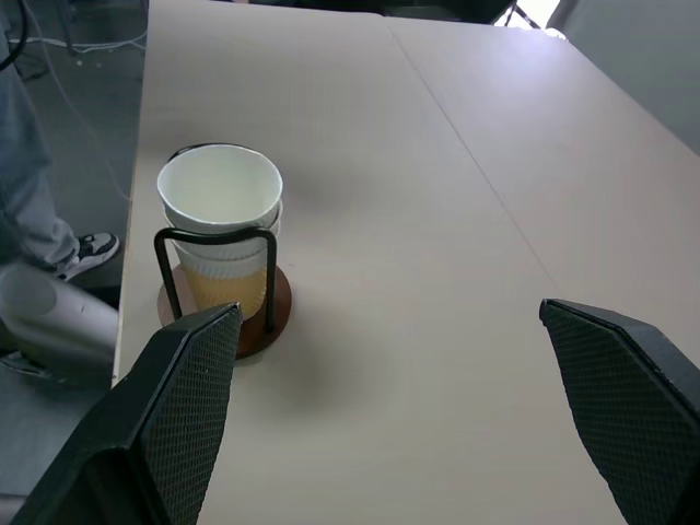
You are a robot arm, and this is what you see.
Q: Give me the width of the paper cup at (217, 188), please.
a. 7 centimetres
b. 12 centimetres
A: a. 7 centimetres
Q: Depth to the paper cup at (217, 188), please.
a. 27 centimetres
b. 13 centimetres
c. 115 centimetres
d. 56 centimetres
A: a. 27 centimetres
